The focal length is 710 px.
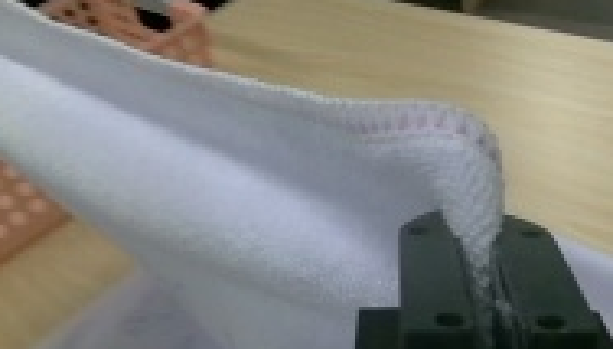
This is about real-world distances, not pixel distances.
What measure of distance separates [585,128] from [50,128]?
0.32 metres

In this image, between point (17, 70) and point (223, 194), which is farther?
point (17, 70)

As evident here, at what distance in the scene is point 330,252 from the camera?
12.4cm

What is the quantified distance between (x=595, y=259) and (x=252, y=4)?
1.713 ft

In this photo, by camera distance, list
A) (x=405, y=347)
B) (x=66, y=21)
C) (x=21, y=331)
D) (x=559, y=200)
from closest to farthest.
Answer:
(x=405, y=347), (x=559, y=200), (x=21, y=331), (x=66, y=21)

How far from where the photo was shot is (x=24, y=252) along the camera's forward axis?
0.52 meters

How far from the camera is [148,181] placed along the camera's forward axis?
198mm

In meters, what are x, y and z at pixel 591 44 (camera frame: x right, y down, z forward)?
(0.208, -0.095, 0.500)

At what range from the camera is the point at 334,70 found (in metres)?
0.59

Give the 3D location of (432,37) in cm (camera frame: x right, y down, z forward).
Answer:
(10.5, -11.2, 58.4)

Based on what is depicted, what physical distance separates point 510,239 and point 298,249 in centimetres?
4.4

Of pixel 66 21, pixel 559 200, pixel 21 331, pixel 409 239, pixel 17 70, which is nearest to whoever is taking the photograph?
pixel 409 239

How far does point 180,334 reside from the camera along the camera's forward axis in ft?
1.30

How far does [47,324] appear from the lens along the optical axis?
443 mm

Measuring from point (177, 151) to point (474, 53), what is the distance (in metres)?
0.41

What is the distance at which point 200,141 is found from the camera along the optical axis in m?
0.17

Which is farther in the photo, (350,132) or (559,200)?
(559,200)

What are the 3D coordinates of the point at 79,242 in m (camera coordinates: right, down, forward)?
(-0.151, 0.048, 0.503)

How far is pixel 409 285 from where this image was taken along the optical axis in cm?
8.6

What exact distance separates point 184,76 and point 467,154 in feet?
0.30

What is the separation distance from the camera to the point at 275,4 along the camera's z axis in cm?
74.5

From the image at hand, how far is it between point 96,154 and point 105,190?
13mm

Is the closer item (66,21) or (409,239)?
(409,239)
